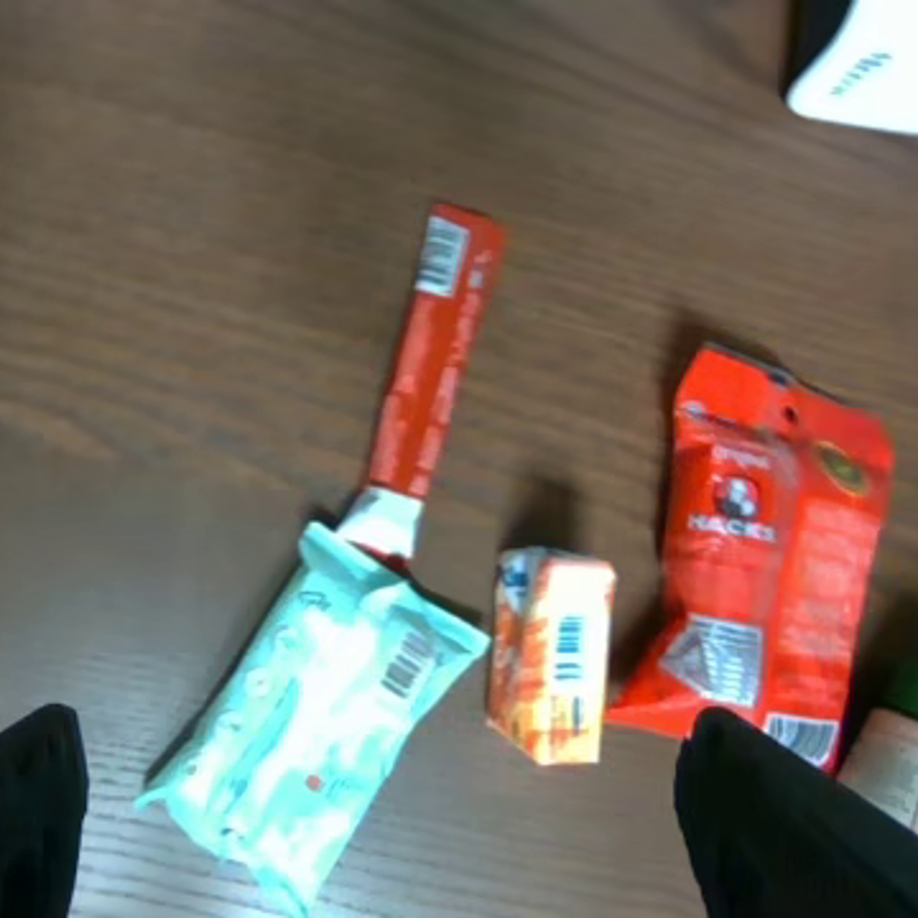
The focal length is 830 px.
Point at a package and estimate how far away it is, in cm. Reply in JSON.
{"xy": [781, 457], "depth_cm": 32.8}
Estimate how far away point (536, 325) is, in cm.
35.5
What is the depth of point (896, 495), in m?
0.372
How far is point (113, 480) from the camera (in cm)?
33.2
